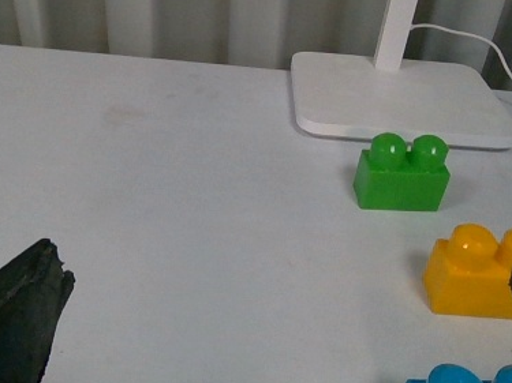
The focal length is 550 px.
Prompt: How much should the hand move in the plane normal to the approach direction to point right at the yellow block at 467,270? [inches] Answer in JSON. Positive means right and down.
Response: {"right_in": 5.3, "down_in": 6.3}

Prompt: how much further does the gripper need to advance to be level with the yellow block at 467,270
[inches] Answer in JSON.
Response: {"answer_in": 6.9}

